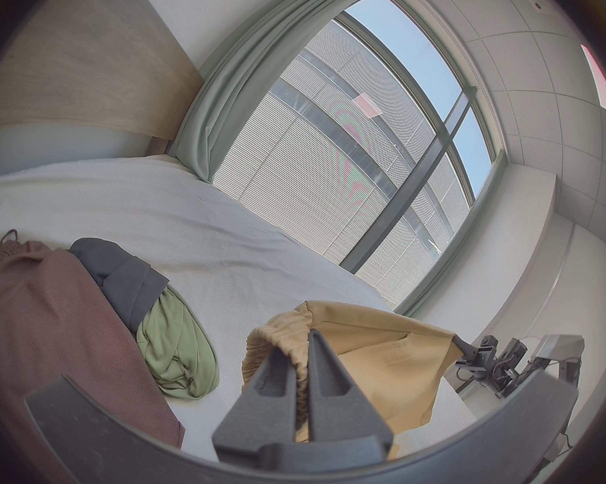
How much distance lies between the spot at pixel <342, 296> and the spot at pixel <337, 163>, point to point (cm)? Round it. 92
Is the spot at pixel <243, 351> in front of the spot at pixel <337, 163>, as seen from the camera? Yes.
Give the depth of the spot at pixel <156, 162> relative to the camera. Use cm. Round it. 57
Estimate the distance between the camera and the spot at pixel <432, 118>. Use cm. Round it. 116
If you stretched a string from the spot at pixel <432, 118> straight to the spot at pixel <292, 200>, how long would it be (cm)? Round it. 154
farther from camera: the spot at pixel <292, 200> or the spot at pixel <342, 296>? spot at pixel <292, 200>
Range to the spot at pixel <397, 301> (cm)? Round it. 186
